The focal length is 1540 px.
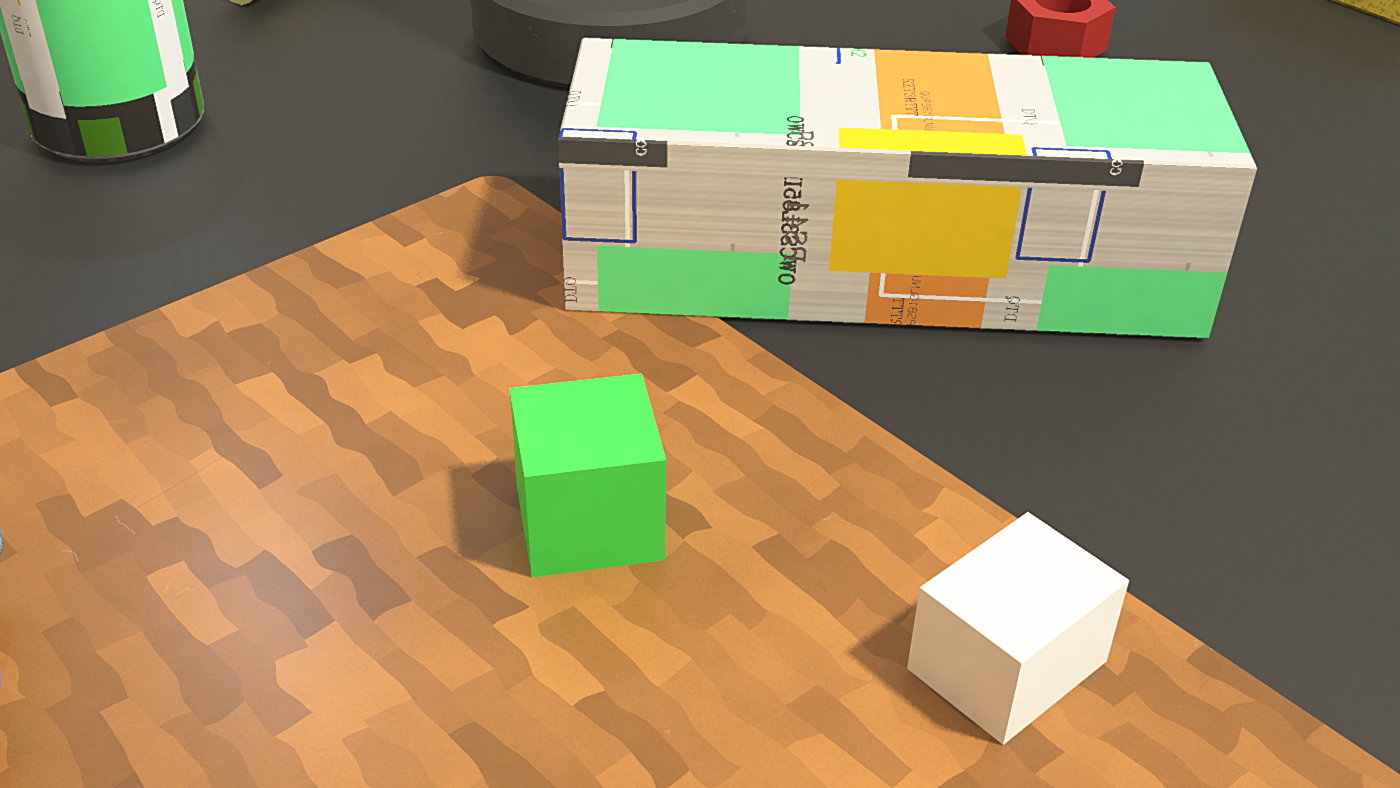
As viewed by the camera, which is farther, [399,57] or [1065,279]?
[399,57]

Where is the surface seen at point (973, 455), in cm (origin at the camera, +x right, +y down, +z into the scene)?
(8.3, 1.9, 46.5)

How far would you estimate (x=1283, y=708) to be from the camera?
390mm

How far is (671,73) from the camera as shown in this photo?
50.8 centimetres

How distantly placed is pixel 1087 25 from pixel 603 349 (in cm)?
28.6

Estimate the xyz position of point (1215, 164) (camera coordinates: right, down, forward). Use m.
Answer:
(0.157, -0.070, 0.469)

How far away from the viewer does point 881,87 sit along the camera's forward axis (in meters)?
0.503

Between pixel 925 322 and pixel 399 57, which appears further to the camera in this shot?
pixel 399 57

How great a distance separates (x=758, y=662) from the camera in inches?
15.67

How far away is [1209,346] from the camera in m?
0.510

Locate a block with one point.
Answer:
(589,474)

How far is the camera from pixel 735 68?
51.2 cm

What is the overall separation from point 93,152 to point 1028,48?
38.4 cm

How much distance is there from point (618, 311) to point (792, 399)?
71mm

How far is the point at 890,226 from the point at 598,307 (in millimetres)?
101

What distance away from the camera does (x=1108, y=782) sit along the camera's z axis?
1.217 ft

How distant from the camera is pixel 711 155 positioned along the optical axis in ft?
1.559

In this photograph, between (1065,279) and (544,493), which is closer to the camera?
(544,493)

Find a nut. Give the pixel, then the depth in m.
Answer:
(1060,27), 0.655 m
